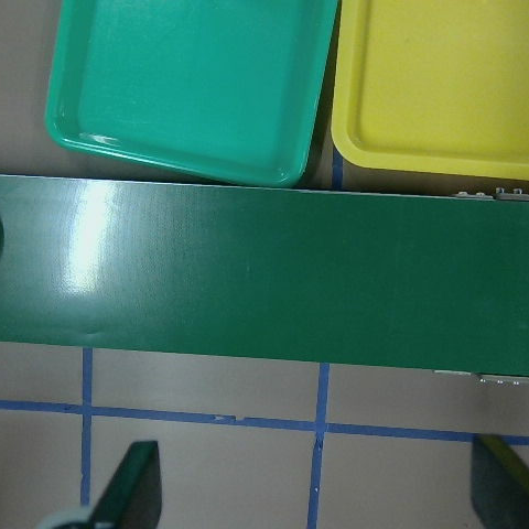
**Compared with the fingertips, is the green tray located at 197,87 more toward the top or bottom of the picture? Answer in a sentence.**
The green tray located at 197,87 is closer to the top edge than the fingertips.

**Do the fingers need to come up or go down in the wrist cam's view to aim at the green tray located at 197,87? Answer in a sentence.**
It's up.

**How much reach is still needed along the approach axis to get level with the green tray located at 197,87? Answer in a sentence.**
That'd be 14.2 inches.

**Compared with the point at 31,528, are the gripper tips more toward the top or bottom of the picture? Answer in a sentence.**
The gripper tips are closer to the top edge than the point at 31,528.

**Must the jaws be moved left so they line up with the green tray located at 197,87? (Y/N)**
Y.

